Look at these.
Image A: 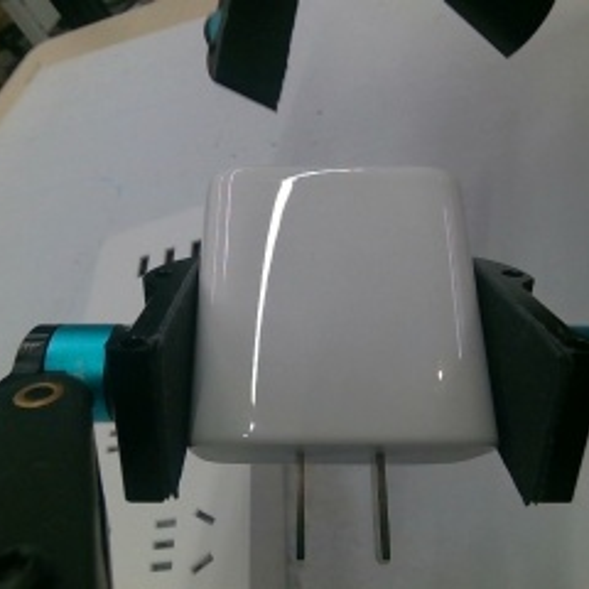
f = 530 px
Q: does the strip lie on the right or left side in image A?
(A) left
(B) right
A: A
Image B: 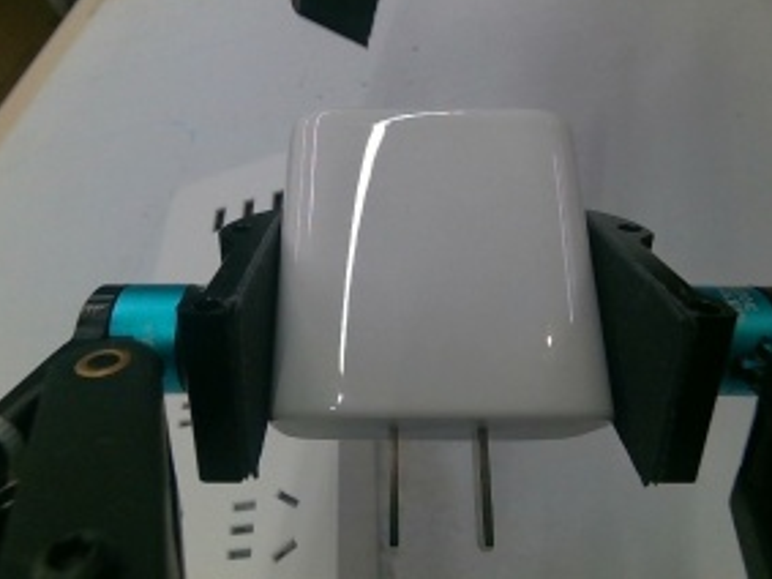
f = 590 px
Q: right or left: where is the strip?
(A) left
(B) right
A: A
